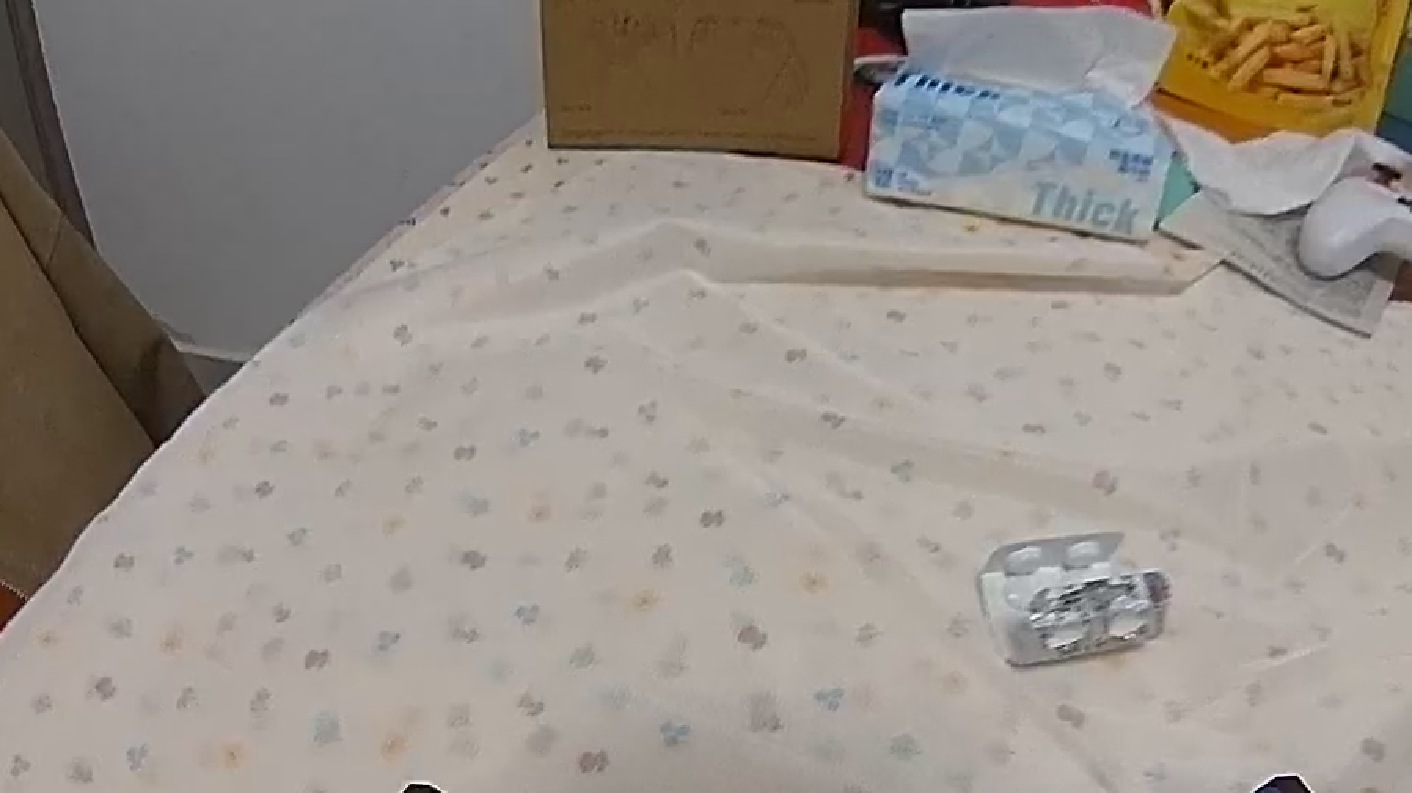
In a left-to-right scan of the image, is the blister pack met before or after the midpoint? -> after
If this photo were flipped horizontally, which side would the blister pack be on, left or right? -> left
